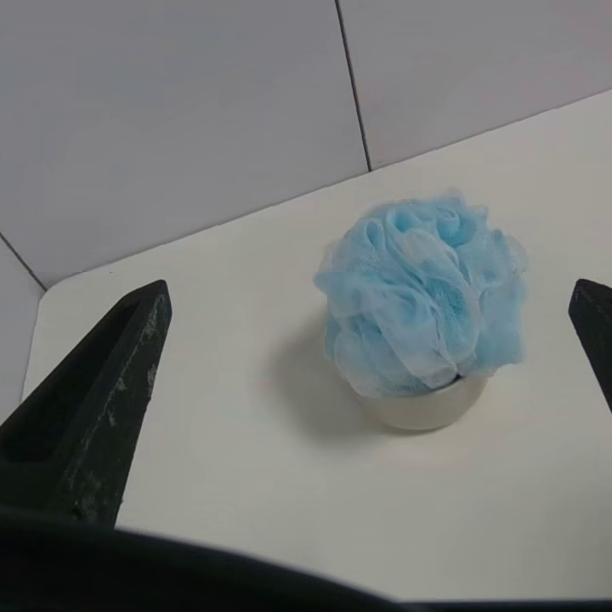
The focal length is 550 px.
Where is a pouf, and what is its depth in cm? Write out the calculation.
Location: (422, 292)
Edge pixels: (328, 313), (524, 278)
Size in the image = √((524 − 328)² + (313 − 278)²) = 199 px
Physical size ≈ 11.8 cm
Depth = focal length × physical size ÷ size in the image = 550 × 11.8 ÷ 199 = 32.6 cm
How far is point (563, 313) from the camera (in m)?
0.432
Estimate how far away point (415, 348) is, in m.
0.302
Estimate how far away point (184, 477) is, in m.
0.411
